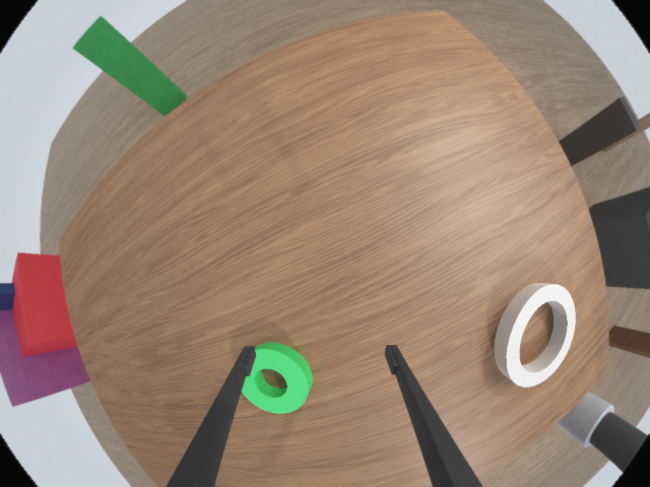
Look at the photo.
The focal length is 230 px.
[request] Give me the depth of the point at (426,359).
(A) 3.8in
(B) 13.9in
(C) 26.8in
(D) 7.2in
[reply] (D) 7.2in
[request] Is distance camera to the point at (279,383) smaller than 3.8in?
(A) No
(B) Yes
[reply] (A) No
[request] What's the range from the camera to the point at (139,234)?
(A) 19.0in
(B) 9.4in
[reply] (B) 9.4in
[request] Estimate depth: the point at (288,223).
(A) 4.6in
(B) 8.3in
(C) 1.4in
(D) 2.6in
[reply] (B) 8.3in
